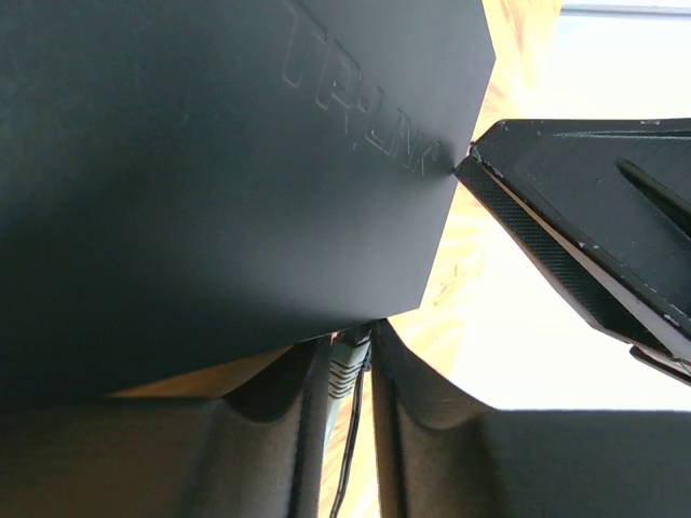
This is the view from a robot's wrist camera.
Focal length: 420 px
Are the camera and the grey plug at pixel 348,369 separated by more than 7 cm? True or false?
true
Are the camera and the surface at 671,99 separated by more than 20 cm? True or false?
true
Are the camera and the surface at 473,253 separated by more than 50 cm? True or false?
false
Are the camera and the surface at 353,79 separated by more than 3 cm? True or false?
true
Are the camera and the surface at 500,231 separated by more than 30 cm? True or false?
true
Are the camera and the surface at 658,331 separated by more than 5 cm? True or false?
true
